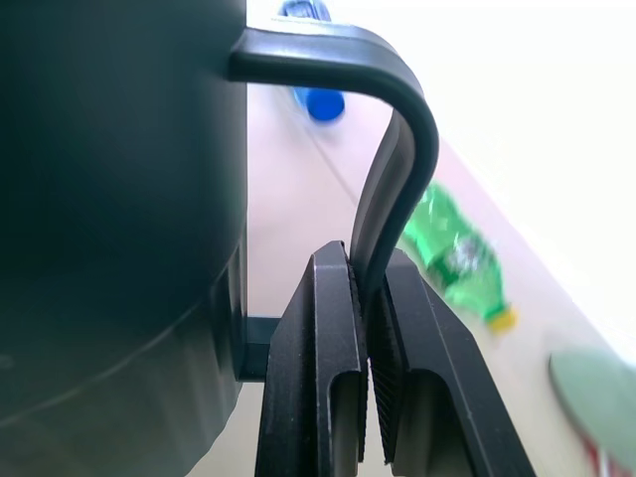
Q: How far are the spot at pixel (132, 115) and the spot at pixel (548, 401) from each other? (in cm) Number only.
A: 46.0
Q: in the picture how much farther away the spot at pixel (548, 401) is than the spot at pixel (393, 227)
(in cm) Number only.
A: 32.3
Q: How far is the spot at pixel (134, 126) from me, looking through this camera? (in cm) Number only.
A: 5.2
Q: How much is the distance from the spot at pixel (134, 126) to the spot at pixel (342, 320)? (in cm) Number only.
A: 4.3
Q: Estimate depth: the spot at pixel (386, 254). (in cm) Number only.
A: 6.7
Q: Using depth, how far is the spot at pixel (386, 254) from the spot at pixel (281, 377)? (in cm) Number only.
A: 2.6
